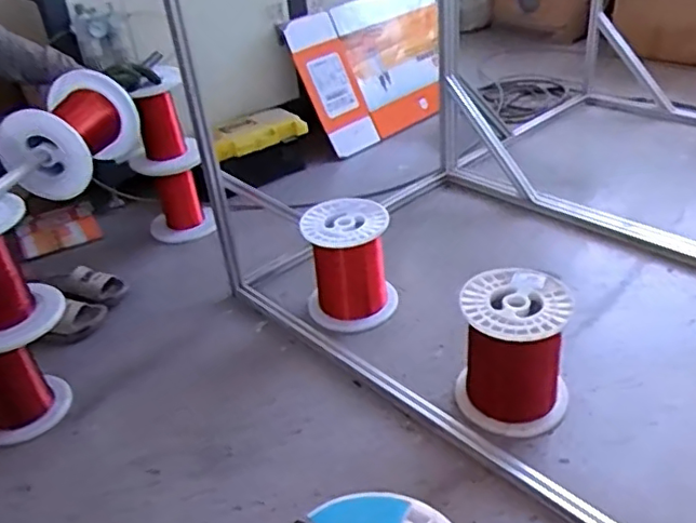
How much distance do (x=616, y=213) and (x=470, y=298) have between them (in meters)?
0.810

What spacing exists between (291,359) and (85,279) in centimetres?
63.7

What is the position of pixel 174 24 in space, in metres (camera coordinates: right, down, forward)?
(-0.308, -0.422, 1.154)

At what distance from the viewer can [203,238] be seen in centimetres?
187.0

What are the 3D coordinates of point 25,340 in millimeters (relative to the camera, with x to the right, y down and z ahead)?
(-623, 153, 1253)

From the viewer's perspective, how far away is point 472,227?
1770mm

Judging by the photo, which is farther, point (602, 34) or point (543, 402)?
point (602, 34)

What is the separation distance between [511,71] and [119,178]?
5.427 feet

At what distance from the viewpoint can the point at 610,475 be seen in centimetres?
110.6

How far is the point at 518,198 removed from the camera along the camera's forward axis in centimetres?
185.2

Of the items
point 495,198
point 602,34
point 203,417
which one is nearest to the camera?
point 203,417

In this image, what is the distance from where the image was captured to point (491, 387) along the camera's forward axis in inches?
46.97

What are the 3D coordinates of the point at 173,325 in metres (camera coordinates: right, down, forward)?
(-0.410, 0.151, 1.524)

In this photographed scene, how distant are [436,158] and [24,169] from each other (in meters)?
1.187

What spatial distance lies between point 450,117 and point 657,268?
28.97 inches

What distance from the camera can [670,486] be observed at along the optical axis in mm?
1078

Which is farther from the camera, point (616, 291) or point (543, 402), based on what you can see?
point (616, 291)

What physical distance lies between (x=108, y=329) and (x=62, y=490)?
0.463 metres

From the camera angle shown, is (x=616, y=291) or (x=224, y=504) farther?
(x=616, y=291)

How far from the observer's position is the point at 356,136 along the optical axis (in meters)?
2.190

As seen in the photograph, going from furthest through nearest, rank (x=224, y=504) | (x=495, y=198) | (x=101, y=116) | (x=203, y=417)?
(x=495, y=198) → (x=101, y=116) → (x=203, y=417) → (x=224, y=504)

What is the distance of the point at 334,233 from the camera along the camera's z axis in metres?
1.414

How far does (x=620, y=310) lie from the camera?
4.701 ft
